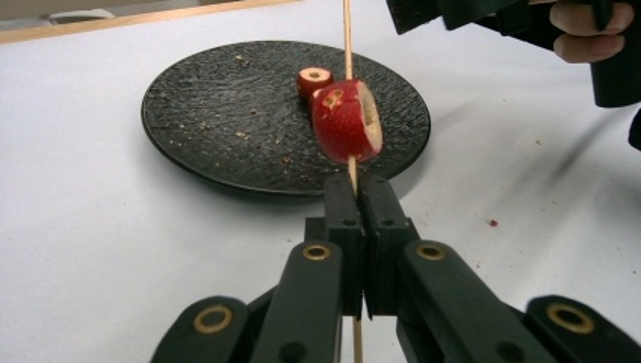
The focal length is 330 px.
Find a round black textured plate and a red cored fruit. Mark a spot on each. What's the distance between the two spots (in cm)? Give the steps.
Round black textured plate: pixel (226, 117), depth: about 24.0 cm
Red cored fruit: pixel (315, 79), depth: about 26.0 cm
Difference in the image plane: about 7.3 cm
Depth difference = 26.0 - 24.0 = 2.0 cm
Total distance = sqrt(difference in the image plane^2 + depth difference^2) = sqrt(7.3^2 + 2.0^2) = 7.6 cm
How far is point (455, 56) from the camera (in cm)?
39.8
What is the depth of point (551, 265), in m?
0.185
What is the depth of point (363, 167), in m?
0.207
